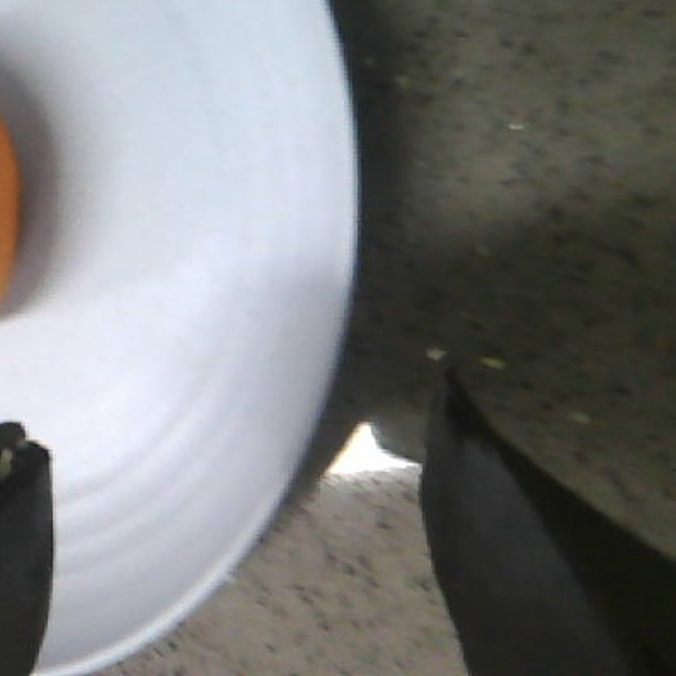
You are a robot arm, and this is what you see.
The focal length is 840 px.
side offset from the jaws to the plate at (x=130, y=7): Left: 2.4 centimetres
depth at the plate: 20.5 centimetres
